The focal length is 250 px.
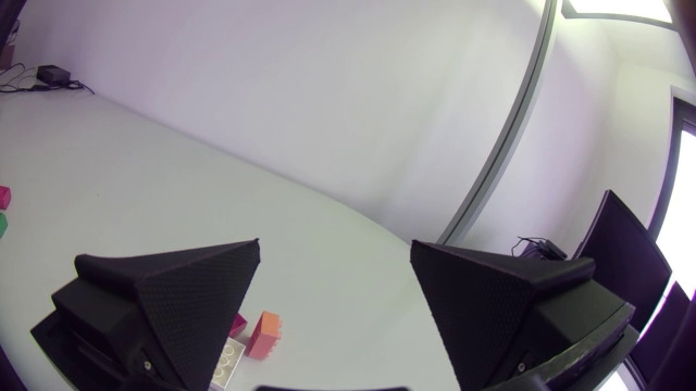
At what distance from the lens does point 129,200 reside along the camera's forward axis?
326mm

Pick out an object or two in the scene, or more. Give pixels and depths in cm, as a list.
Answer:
- orange brick [261, 333]: 20.5 cm

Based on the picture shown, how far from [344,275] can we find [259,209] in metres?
0.24

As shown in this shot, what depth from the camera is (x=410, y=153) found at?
833mm

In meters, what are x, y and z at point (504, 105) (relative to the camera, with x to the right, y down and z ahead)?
(0.668, -0.312, 0.805)

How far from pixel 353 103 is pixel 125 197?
0.67 metres

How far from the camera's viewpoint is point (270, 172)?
790 millimetres

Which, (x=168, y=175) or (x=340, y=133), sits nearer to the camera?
(x=168, y=175)

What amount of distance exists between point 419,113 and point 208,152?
696 mm

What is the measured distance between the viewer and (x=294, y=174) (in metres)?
0.81

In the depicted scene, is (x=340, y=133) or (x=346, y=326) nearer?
(x=346, y=326)

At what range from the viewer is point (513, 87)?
78.0 cm

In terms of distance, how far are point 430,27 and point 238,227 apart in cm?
82.8

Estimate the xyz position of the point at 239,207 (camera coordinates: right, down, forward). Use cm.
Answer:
(-21.5, 5.4, 50.8)

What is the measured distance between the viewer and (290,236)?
511 mm

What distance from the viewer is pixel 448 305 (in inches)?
2.99

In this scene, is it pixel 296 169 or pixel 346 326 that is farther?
pixel 296 169

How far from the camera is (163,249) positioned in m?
0.29
